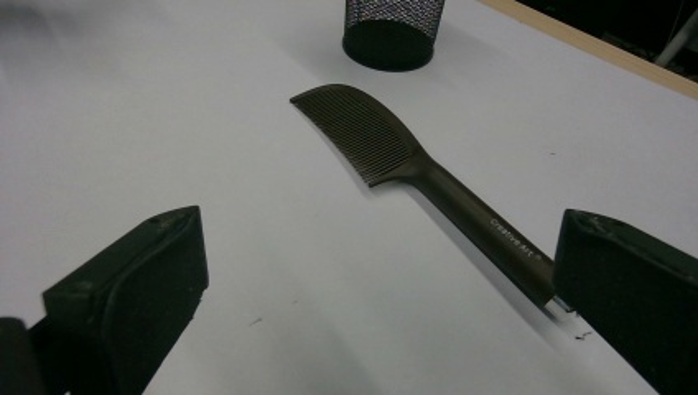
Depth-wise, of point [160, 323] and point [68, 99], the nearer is point [160, 323].
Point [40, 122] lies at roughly 23.8 cm from the camera.
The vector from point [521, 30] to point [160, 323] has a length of 41.8 cm.
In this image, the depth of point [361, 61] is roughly 30.5 cm.
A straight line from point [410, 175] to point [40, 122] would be 24.8 cm long.
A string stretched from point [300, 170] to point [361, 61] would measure 13.4 cm.
